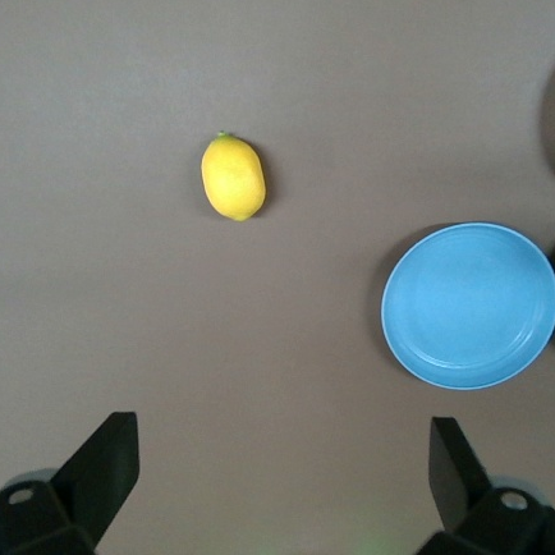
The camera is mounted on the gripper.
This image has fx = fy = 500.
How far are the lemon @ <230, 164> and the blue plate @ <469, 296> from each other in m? Around 0.306 meters, point to point.
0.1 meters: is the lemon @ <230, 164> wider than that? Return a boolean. False
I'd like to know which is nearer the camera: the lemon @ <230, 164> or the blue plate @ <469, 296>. The lemon is nearer.
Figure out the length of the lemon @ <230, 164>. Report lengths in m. It measures roughly 0.090 meters.
